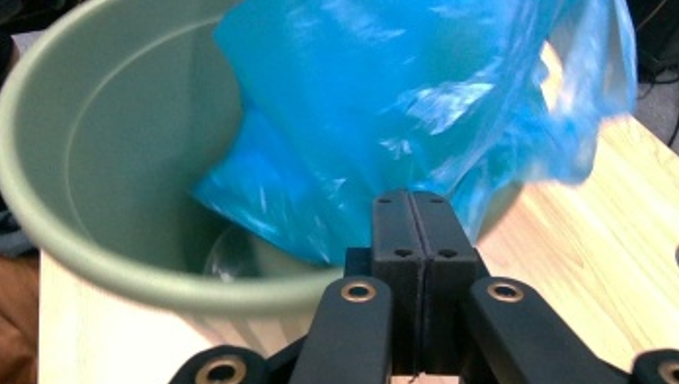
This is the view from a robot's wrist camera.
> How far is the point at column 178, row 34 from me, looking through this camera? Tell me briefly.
24.8 centimetres from the camera.
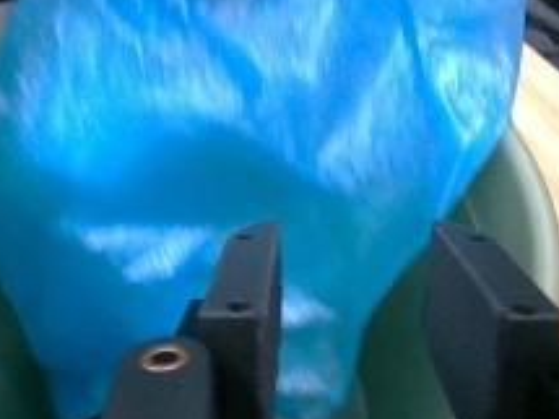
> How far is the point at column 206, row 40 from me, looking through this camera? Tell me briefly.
16.0 centimetres from the camera.
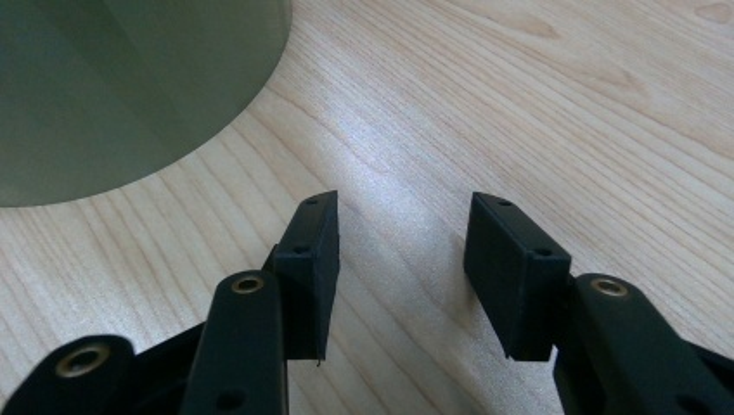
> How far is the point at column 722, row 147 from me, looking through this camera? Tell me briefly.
12.6 centimetres from the camera.
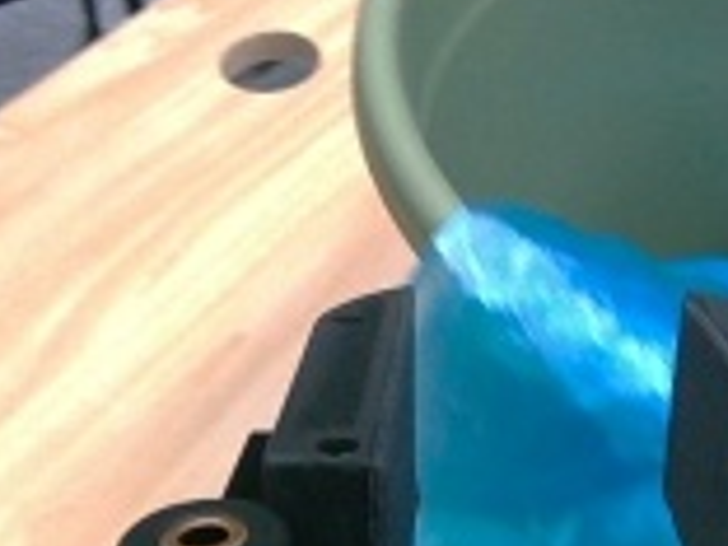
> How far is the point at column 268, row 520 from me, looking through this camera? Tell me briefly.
7.2 centimetres from the camera.
